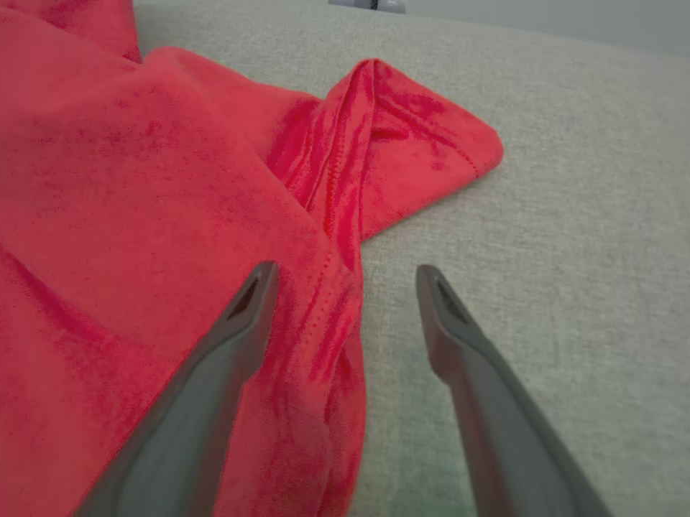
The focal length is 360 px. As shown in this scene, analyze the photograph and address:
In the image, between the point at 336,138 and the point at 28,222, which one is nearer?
the point at 28,222

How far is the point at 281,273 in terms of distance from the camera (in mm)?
111

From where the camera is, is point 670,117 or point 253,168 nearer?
point 253,168

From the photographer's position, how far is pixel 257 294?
91 millimetres

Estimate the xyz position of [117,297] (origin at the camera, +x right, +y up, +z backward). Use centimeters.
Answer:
(-7.0, -1.2, -10.8)

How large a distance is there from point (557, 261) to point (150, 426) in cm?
13.7

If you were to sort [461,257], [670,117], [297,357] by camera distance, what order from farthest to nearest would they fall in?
[670,117], [461,257], [297,357]

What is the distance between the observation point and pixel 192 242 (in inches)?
4.39

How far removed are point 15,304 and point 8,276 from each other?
0.01m

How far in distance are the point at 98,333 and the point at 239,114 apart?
0.297ft

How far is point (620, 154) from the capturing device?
0.16 m

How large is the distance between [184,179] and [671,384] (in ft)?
0.57

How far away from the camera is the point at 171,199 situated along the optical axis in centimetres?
11.1

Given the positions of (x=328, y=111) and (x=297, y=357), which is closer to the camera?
(x=297, y=357)

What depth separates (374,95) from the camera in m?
0.15

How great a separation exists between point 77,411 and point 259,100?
0.406ft

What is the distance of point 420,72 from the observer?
0.19 m

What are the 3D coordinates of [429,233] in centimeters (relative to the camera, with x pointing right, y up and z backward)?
(3.3, 1.0, -13.6)

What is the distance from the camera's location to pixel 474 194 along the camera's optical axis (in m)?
0.14

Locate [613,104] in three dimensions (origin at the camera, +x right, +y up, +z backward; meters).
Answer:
(0.145, 0.084, -0.182)

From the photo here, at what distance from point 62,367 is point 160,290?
0.04 m

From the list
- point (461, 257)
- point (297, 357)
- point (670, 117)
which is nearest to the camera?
point (297, 357)

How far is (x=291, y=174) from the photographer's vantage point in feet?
0.44
